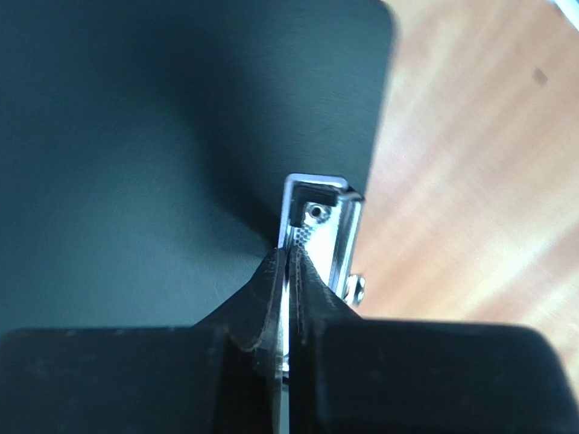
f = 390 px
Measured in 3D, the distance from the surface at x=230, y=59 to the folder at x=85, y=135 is 5 cm.
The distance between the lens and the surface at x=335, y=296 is 10 cm.
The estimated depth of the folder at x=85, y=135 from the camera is 13 cm.
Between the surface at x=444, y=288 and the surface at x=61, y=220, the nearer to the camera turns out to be the surface at x=61, y=220.
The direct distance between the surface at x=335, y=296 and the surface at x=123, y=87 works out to 9 cm.
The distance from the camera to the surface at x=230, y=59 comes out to 12 cm.
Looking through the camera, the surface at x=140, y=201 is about 14 cm away.
